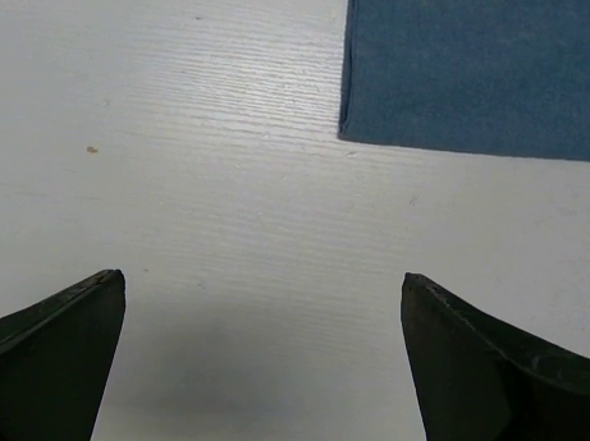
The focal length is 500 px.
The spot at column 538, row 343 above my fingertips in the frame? no
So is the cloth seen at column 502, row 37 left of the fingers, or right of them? right
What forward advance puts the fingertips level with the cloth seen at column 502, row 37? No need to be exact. 8 inches
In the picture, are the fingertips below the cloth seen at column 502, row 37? yes
